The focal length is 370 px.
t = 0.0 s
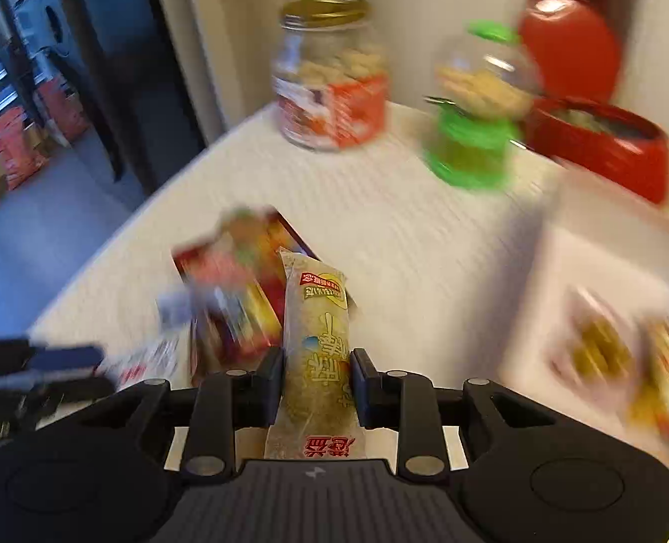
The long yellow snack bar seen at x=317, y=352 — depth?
5.1 inches

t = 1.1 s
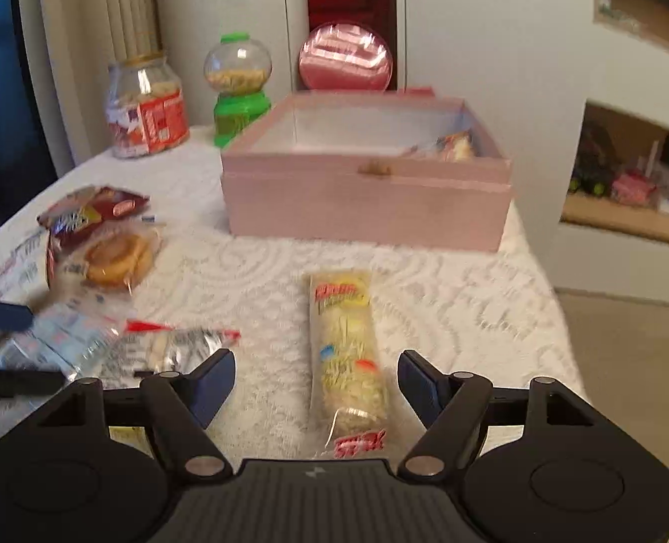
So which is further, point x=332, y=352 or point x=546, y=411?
point x=332, y=352

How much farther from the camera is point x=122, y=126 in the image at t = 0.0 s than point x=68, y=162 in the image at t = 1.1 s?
6.0 inches

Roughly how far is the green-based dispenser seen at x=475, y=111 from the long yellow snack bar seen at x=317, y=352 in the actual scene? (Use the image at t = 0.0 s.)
9.6 inches

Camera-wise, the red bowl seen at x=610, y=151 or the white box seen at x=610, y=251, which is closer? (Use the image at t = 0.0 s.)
the white box

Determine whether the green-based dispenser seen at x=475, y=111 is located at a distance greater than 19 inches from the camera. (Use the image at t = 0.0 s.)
nope

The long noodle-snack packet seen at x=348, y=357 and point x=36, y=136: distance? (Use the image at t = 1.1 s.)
30.8 inches

